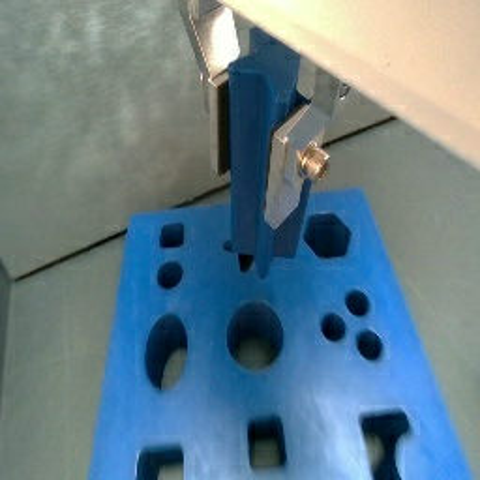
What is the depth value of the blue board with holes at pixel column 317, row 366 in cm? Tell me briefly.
20.5 cm, roughly.

